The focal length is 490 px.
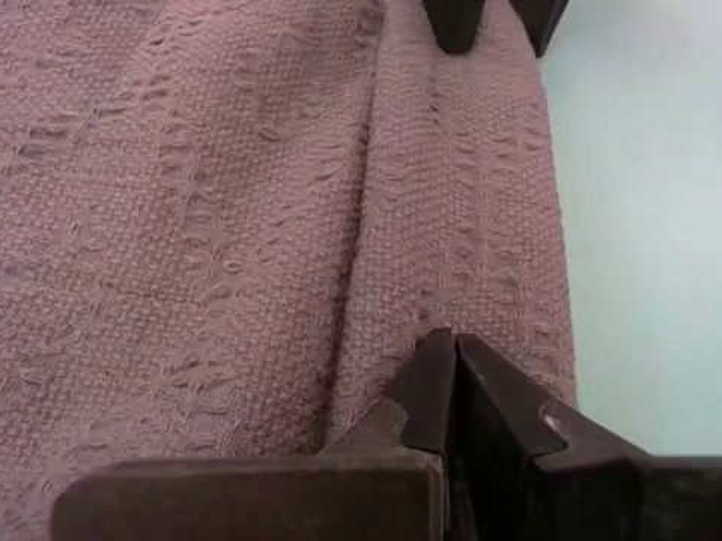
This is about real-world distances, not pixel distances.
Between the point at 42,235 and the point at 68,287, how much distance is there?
0.016 m

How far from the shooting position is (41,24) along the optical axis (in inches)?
5.99

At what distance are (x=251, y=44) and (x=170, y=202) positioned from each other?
0.049 metres

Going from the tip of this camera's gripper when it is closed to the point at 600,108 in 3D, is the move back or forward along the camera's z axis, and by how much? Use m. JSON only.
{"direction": "forward", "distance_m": 0.027}

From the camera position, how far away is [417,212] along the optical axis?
0.113m

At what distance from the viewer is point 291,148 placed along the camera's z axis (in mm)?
135

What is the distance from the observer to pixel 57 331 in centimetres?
12.2

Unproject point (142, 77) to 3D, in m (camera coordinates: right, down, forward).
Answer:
(-0.062, -0.055, 0.145)

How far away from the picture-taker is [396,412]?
0.069m

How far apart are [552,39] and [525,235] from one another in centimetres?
7.4

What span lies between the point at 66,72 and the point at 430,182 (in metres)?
0.112

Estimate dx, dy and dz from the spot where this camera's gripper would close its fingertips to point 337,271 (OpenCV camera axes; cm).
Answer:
(-2.6, -2.0, 0.8)

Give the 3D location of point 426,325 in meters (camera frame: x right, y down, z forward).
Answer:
(0.014, 0.012, 0.102)

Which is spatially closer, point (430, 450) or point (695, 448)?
point (430, 450)

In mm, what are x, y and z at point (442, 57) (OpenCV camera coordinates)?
(23, -58, 132)

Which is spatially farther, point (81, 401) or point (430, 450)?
point (81, 401)

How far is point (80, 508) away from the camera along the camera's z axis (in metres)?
0.038

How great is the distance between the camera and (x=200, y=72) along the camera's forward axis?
13.9 cm

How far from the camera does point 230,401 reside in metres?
0.107

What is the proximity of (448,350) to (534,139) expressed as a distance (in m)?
0.063

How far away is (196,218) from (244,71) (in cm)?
4.3

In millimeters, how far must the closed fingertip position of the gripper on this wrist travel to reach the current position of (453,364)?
20

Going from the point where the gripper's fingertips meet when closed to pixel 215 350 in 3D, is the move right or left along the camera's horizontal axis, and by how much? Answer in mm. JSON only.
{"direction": "left", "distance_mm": 54}

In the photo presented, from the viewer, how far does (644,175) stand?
12.8cm

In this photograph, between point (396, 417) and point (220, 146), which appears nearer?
point (396, 417)
